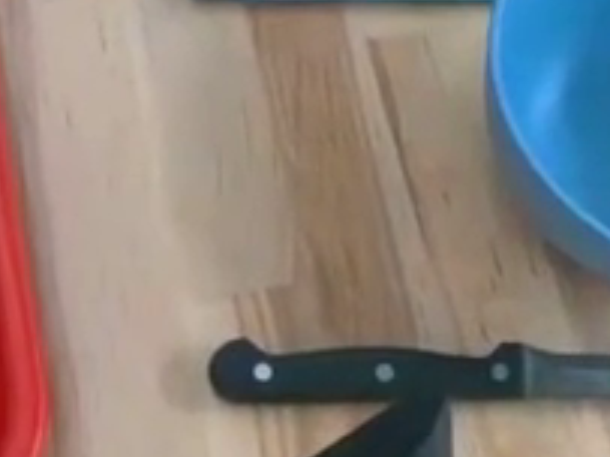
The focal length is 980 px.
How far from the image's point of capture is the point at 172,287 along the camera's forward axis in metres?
0.352

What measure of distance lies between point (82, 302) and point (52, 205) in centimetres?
3.6

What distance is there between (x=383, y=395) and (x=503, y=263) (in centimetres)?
7.3

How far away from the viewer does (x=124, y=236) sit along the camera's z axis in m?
0.359

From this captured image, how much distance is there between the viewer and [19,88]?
378 millimetres

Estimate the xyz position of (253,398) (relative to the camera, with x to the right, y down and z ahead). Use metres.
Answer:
(-0.015, 0.056, 0.332)

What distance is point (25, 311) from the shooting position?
0.325 metres

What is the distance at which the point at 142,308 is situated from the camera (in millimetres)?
349

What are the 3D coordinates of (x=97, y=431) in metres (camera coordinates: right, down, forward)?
(-0.062, 0.064, 0.331)

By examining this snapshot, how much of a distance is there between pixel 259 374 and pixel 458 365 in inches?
2.58

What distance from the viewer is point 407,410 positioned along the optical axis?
0.098 metres

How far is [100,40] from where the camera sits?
0.390m

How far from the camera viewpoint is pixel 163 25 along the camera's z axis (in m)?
0.395

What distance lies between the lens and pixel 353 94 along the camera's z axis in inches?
15.36

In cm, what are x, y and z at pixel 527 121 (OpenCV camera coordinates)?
(8.6, -4.2, 37.1)

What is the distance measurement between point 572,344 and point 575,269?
3.1cm

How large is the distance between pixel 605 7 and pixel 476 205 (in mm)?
94
